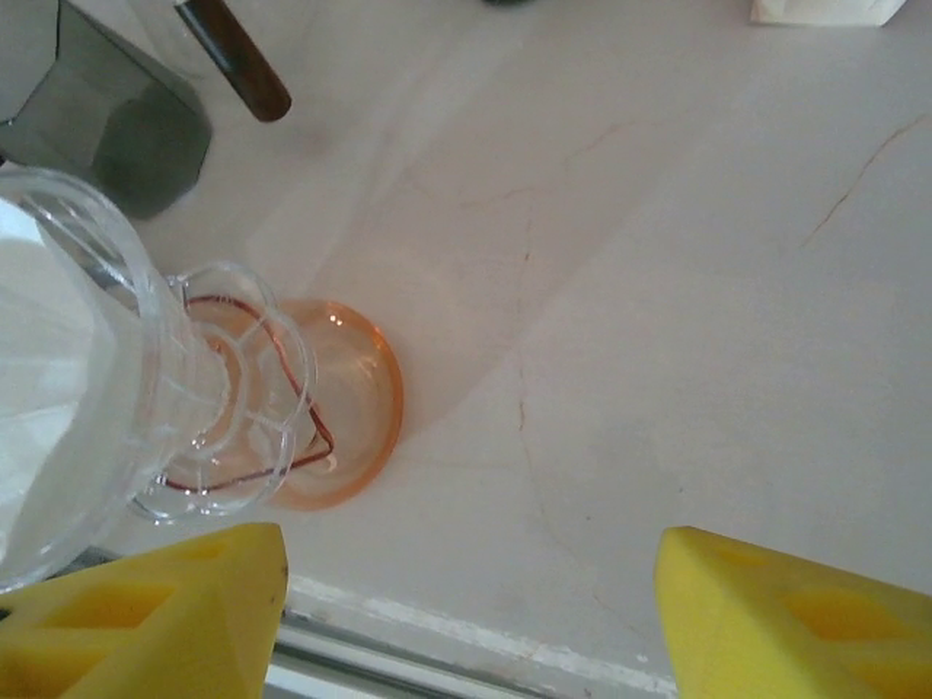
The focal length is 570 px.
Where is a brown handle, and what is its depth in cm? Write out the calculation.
Position in the image: (211, 22)
Edge pixels: (220, 67), (254, 42)
Size in pixels = sqrt((254 - 220)^2 + (67 - 42)^2) = 42 px
Real size ≈ 2.0 cm
Distance from the camera = focal length * real size / size in pixels = 570 * 2.0 / 42 = 27.1 cm
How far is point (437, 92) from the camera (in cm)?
30.8
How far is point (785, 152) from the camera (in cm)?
25.7
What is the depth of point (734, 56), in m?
0.269
